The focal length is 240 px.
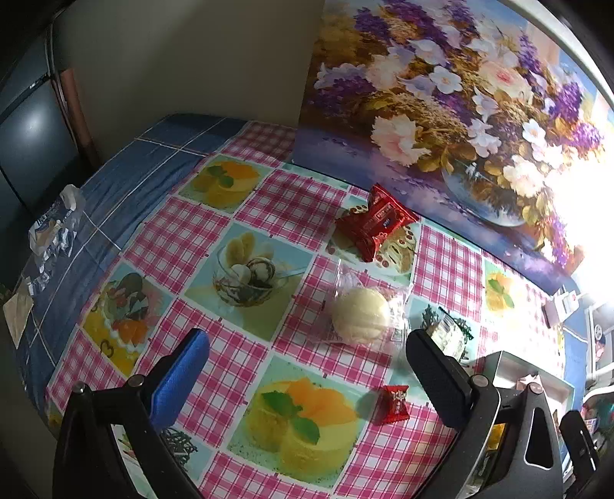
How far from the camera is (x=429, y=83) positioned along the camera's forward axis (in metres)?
0.208

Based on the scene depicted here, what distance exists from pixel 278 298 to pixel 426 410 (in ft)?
0.697

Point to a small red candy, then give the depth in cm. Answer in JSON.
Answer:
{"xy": [395, 403], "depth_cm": 19.1}

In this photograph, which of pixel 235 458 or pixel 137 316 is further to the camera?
pixel 137 316

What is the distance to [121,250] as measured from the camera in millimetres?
267

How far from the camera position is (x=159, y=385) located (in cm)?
6.2

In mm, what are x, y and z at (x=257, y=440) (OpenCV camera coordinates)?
(-47, 171, 177)

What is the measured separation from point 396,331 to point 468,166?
0.832ft

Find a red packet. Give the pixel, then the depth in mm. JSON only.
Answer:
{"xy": [378, 223], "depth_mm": 265}

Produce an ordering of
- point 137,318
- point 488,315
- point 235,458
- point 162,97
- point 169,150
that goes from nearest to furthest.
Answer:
point 235,458
point 137,318
point 488,315
point 169,150
point 162,97

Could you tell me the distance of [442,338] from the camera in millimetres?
221

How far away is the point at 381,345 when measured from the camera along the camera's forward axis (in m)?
0.235

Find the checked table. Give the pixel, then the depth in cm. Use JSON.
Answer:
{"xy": [246, 361], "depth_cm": 21.8}

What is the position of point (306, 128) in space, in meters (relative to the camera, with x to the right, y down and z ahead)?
(0.001, -0.209, 0.322)

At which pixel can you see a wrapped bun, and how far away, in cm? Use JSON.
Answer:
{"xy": [361, 315], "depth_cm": 21.3}

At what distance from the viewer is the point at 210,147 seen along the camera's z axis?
39.2 centimetres

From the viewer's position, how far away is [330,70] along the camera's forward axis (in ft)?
0.813

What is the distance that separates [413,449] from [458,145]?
38.1 centimetres

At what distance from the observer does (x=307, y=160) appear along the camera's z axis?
358 millimetres

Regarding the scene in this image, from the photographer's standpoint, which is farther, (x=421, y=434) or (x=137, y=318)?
(x=137, y=318)

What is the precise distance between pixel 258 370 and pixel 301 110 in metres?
0.354
